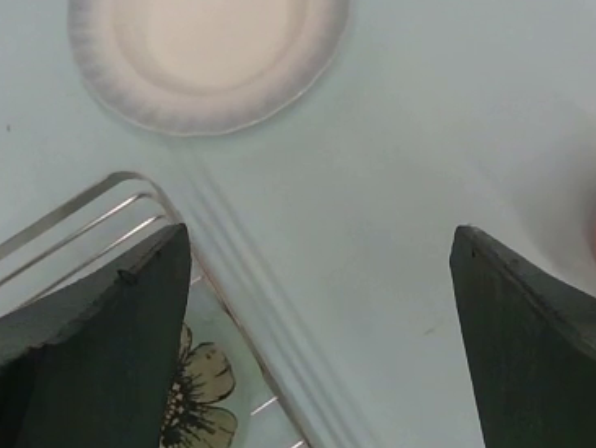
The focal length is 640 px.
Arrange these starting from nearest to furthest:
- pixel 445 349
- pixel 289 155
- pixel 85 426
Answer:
1. pixel 85 426
2. pixel 445 349
3. pixel 289 155

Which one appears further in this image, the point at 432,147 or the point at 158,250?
the point at 432,147

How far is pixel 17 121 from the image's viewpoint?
494mm

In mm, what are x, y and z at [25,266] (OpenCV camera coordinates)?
(-196, 30, 468)

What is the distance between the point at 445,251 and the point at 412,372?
0.081 meters

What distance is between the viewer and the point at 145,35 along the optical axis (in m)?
0.478

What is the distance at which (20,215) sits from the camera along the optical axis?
47.7 centimetres

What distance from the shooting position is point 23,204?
1.570ft

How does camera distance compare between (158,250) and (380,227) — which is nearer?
(158,250)

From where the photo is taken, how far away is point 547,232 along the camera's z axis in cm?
41.9

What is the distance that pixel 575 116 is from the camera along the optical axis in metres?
0.431

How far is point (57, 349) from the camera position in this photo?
8.3cm

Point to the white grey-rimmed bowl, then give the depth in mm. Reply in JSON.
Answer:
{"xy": [209, 2], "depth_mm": 479}

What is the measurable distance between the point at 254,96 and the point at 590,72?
0.238m

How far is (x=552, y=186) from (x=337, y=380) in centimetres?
19.3

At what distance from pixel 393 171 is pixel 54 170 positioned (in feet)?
0.824

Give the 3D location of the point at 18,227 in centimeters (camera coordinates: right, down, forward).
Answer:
(-20.5, 0.2, 47.6)

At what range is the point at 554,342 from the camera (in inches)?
3.37
